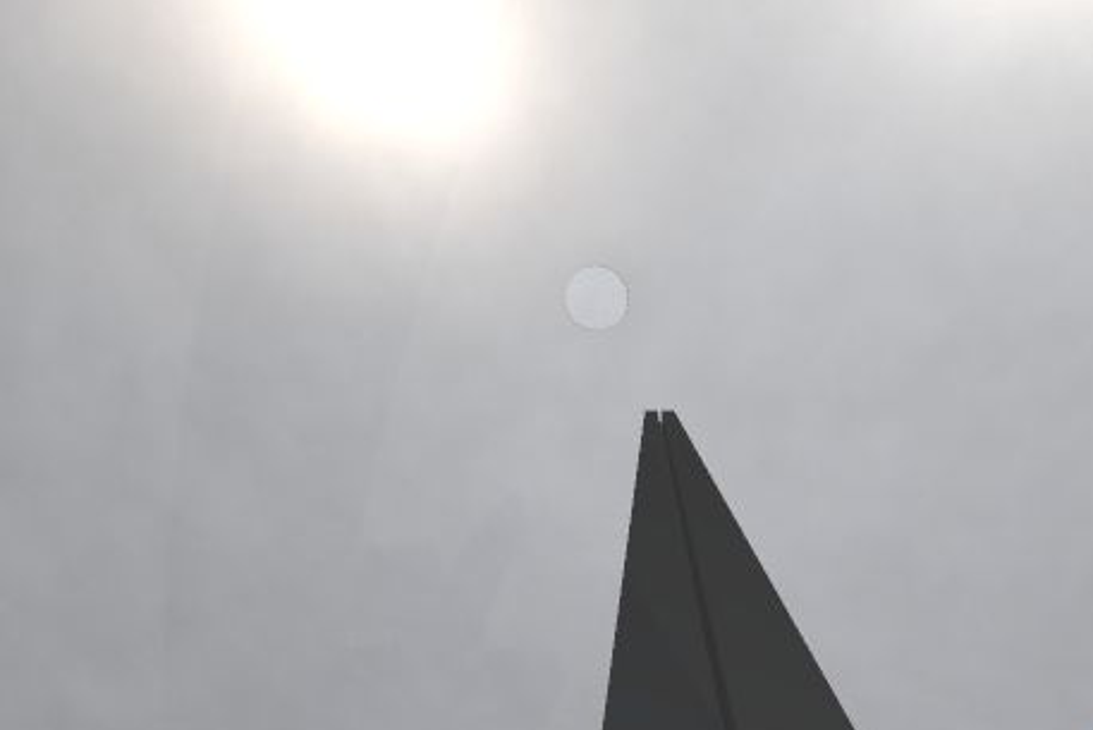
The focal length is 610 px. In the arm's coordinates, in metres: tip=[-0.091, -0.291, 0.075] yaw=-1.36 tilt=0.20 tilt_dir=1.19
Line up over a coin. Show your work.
Coin: pixel (596, 297)
Where the gripper would land: (683, 333)
Offset right in the image ≈ -0.034 m
Offset up in the image ≈ 0.013 m
Image right, in the arm's axes = (cos(yaw), sin(yaw)) = (cos(-1.36), sin(-1.36)) = (0.209, -0.978)
Image up, in the arm's axes = (-sin(yaw), cos(yaw)) = (0.978, 0.209)
Move = offset right * image right + offset up * image up = -0.034 * (0.209, -0.978) + 0.013 * (0.978, 0.209) = (0.006, 0.036) m
New position = tip + move = (-0.091, -0.291) + (0.006, 0.036) = (-0.085, -0.255) m
Length of the move = sqrt(0.006^2 + 0.036^2) = 0.036 m
Already lined up (within 0.02 m)? 0.036 >= 0.02, so no
